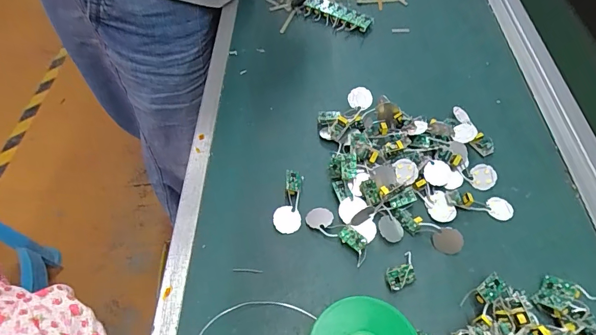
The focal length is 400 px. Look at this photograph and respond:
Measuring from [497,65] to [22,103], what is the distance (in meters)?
1.617

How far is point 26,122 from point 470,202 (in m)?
1.635

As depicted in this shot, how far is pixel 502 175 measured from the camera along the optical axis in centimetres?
39.8

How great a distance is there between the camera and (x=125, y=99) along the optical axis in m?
0.635

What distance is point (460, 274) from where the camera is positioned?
33.9 centimetres

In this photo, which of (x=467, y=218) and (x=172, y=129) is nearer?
(x=467, y=218)

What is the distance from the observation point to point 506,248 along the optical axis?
1.170 feet

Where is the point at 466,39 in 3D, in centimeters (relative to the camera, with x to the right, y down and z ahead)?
(22.8, -17.4, 53.6)

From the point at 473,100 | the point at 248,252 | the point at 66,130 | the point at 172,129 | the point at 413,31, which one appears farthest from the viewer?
the point at 66,130

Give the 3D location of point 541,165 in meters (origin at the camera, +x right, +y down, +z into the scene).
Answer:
(0.255, -0.002, 0.413)

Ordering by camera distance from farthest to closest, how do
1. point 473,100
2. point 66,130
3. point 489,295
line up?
point 66,130 → point 473,100 → point 489,295

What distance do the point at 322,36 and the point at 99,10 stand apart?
0.283 meters

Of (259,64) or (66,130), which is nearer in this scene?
(259,64)

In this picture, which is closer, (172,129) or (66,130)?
(172,129)

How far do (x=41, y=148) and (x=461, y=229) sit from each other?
62.33 inches

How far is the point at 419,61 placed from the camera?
50.5cm

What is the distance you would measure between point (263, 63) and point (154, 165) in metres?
0.392

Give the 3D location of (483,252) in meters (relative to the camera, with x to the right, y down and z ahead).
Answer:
(0.166, 0.076, 0.354)

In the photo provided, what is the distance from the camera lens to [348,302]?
0.842 ft

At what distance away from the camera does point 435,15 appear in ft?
1.830

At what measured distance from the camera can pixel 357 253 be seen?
343 mm

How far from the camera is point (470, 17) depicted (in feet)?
1.835

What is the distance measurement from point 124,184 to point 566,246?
128.6cm
